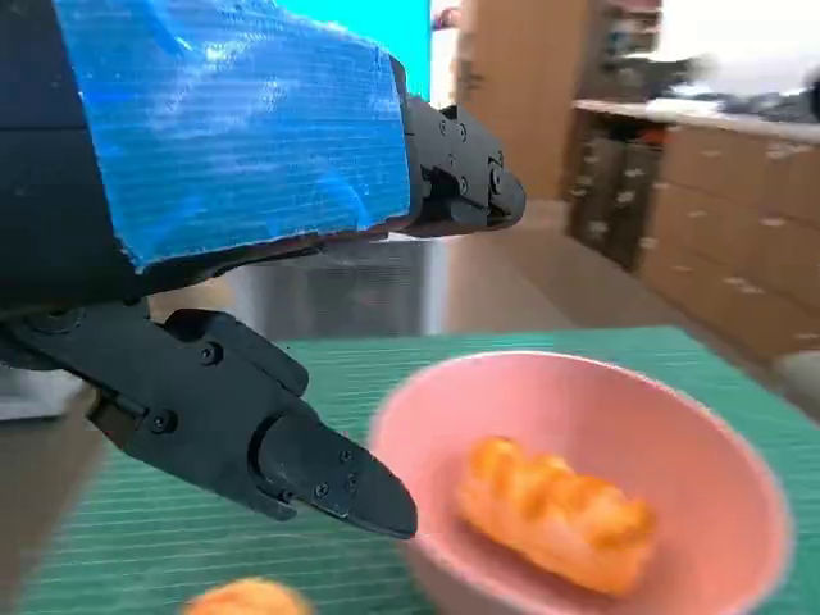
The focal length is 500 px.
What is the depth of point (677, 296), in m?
2.34
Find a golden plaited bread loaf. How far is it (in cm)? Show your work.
Location: (573, 524)
Opposite edges: (531, 561), (576, 474)
Span in pixels = √((576 - 531)² + (561 - 474)²) = 98 px
Actual span ≈ 5.3 cm
Distance from the camera = focal length · actual span / span in pixels = 500 · 5.3 / 98 = 27.0 cm
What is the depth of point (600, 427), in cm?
32.7
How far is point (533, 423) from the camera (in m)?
0.34
